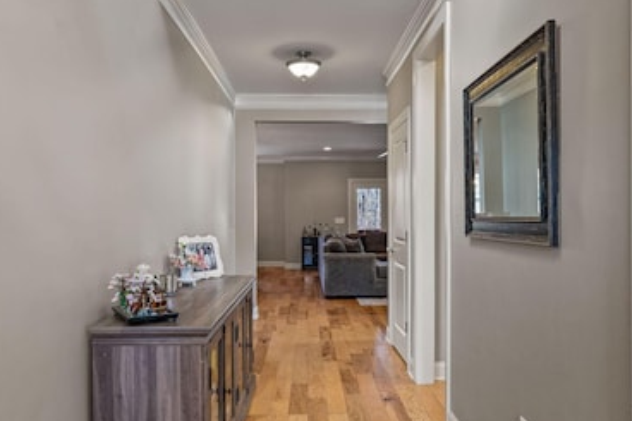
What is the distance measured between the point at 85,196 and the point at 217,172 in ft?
9.62

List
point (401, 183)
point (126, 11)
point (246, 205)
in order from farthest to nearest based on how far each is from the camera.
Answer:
point (246, 205) → point (401, 183) → point (126, 11)

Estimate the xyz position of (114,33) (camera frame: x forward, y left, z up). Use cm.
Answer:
(237, 87, 76)

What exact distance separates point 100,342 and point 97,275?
0.27 metres

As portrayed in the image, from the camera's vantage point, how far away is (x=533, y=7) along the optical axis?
191 centimetres

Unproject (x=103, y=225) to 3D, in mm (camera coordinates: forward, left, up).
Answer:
(2258, 873, -65)

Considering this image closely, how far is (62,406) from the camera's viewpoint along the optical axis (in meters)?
1.87

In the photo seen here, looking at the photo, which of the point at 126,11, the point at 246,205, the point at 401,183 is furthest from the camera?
the point at 246,205

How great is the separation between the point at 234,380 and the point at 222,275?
1110 mm

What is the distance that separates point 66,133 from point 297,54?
285 cm

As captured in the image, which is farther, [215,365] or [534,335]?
[215,365]

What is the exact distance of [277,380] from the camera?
3.99 meters

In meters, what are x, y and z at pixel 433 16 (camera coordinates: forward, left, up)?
(3.24, -0.69, 1.14)

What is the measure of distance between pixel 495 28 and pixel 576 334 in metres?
1.29

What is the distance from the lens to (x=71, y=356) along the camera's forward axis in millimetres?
1950

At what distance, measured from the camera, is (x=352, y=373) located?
13.6 ft

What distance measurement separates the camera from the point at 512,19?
6.83 ft

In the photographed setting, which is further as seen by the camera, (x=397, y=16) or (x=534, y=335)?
(x=397, y=16)

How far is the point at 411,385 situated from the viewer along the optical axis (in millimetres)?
3853

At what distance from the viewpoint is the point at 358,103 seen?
6.11 metres

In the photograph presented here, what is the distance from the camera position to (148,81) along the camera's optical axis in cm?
285

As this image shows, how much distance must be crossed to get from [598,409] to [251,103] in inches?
204

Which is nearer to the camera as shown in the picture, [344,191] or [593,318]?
[593,318]
